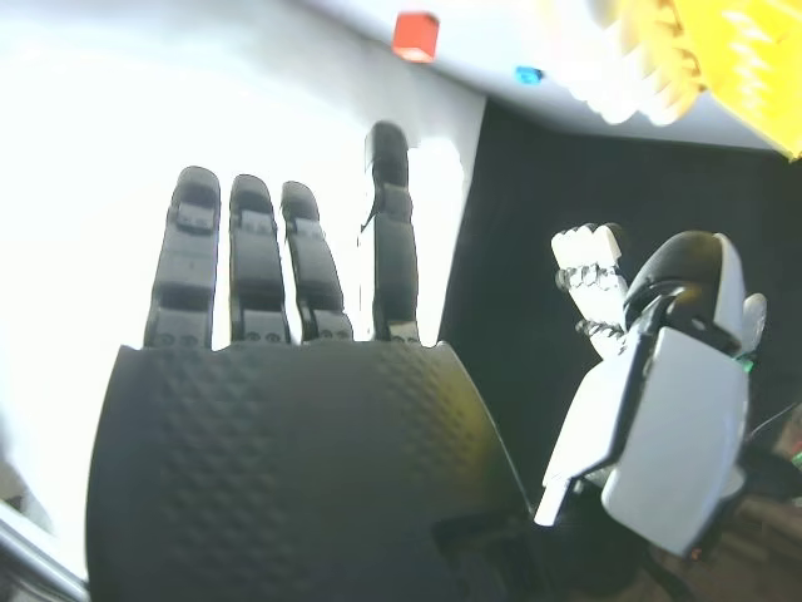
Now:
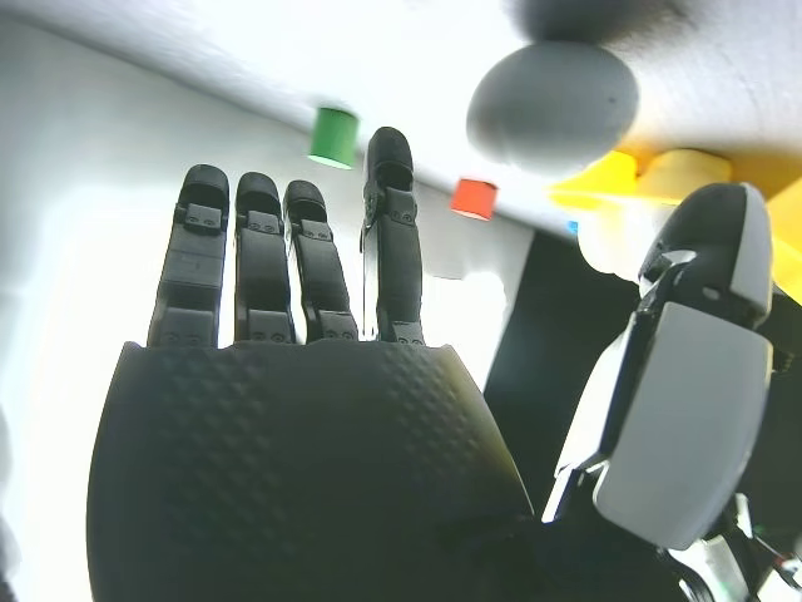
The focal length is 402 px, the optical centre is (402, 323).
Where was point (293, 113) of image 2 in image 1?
out of view
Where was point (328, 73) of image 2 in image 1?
out of view
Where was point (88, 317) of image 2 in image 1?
[30, 169]
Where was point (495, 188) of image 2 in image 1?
[437, 23]
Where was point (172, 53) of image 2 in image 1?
out of view
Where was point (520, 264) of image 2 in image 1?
[475, 130]
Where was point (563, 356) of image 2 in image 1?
[522, 228]
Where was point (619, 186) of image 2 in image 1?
out of view
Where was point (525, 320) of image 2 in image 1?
[483, 194]
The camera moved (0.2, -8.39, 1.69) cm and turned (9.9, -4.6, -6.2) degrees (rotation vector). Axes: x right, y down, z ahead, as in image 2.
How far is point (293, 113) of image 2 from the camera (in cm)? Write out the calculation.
Same point in image 1: out of view, so can't triangulate
Depth by eye ≈ 29.6 cm
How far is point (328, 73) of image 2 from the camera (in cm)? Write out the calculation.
Same point in image 1: out of view, so can't triangulate
Depth by eye ≈ 20.3 cm
